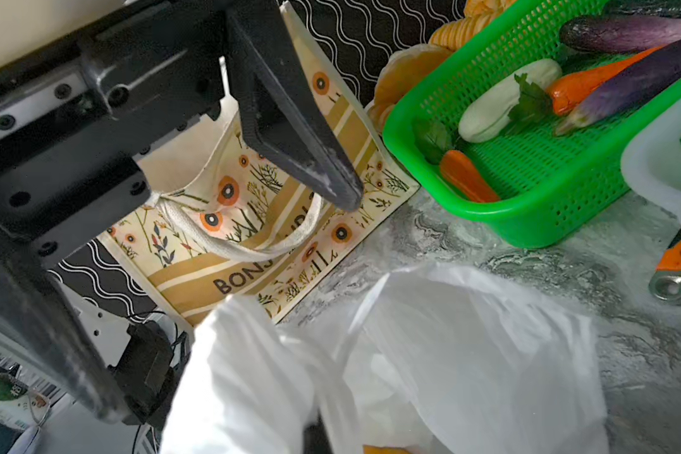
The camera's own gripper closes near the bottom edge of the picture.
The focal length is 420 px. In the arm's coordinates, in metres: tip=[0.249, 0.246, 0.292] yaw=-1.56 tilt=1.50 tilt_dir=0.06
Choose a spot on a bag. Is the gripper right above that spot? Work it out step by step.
Bag: at (236, 230)
Going straight down, the gripper lands at: (287, 428)
Offset right in the picture ≈ -0.150 m
Offset up in the picture ≈ 0.309 m
Picture right, in the arm's axes = (cos(yaw), sin(yaw)) = (cos(-1.56), sin(-1.56)) = (0.011, -1.000)
Picture up, in the arm's axes = (-sin(yaw), cos(yaw)) = (1.000, 0.011)
Move = offset right × picture right + offset up × picture up = -0.150 × (0.011, -1.000) + 0.309 × (1.000, 0.011) = (0.307, 0.153) m
Target = tip + move = (0.249, 0.246) + (0.307, 0.153) = (0.556, 0.399) m
Distance to move = √(0.307² + 0.153²) = 0.343 m
Lined up (within 0.02 m)? 0.343 ≥ 0.02, so no
